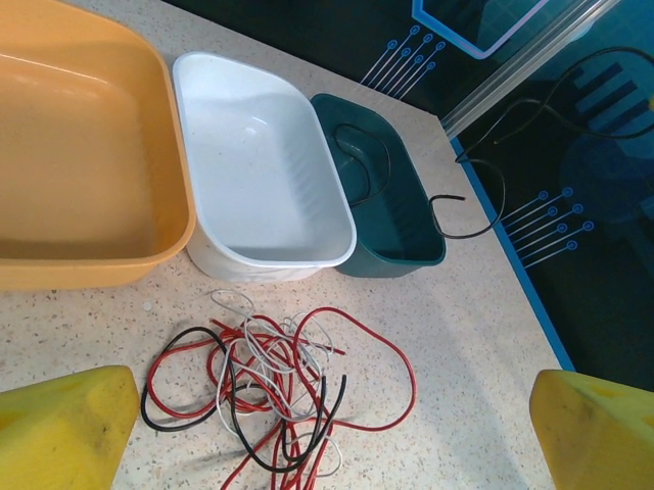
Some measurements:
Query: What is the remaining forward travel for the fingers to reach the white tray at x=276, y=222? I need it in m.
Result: 0.327
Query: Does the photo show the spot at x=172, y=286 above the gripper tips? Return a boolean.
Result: True
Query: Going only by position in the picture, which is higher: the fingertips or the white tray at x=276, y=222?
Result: The white tray at x=276, y=222
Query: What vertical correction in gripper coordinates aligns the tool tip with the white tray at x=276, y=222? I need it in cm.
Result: down: 10.2
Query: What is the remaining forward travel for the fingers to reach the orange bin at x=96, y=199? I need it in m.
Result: 0.237
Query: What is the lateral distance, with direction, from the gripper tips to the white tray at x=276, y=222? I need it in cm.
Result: left: 6.2
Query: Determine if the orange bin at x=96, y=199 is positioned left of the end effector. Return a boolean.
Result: True
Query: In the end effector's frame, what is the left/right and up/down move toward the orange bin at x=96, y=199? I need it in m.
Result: left: 0.197, down: 0.043
